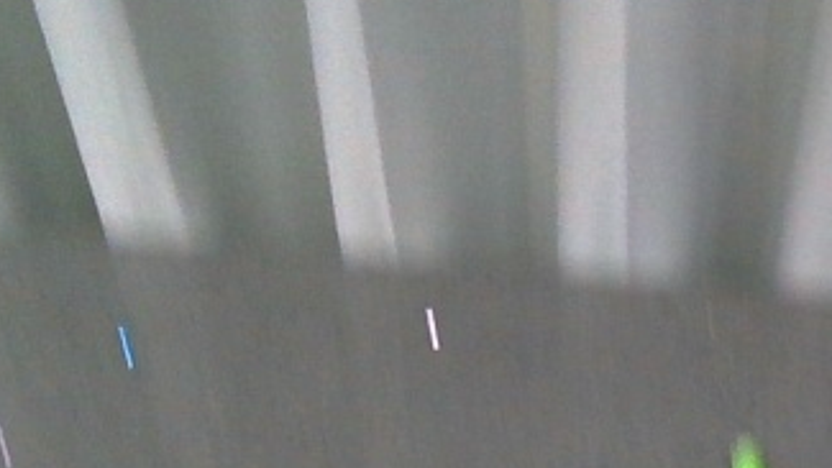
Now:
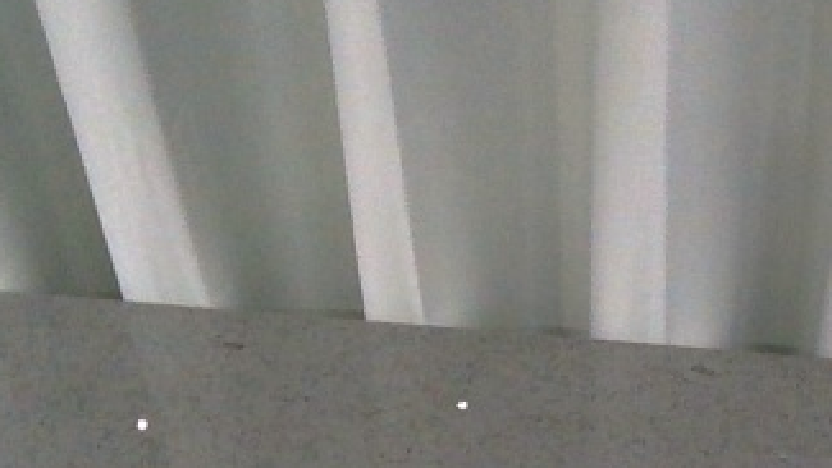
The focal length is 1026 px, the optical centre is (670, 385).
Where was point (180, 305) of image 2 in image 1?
[163, 249]
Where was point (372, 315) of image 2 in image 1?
[346, 243]
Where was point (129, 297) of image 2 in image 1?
[110, 233]
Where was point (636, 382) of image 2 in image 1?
[599, 313]
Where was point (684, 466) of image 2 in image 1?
[643, 389]
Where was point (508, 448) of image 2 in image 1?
[476, 373]
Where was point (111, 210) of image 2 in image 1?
[92, 147]
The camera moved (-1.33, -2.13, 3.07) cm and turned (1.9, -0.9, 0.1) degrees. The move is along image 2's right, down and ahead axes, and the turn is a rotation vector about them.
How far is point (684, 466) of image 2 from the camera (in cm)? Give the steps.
In image 1: (643, 389)
Lens distortion: small
With the camera's turn undone = (643, 389) rotated by (-1.9, 0.9, -0.1) degrees = (659, 423)
Disparity in y = 423 − 466 = -43 px
Pixels from centre = 423 − 385 = 38 px
Depth = (focal length × move down − pixels from centre × move ahead) / disparity = (1026 × (-2.13) − 38 × 3.07) / (-43) = (-2185.38 − 116.66) / (-43) = -2302.04 / (-43) = 53.5 cm
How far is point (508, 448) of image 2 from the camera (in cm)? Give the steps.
In image 1: (476, 373)
Lens distortion: small
With the camera's turn undone = (476, 373) rotated by (-1.9, 0.9, -0.1) degrees = (493, 407)
Disparity in y = 407 − 448 = -41 px
Pixels from centre = 407 − 385 = 22 px
Depth = (focal length × move down − pixels from centre × move ahead) / disparity = (1026 × (-2.13) − 22 × 3.07) / (-41) = (-2185.38 − 67.54) / (-41) = -2252.92 / (-41) = 54.9 cm
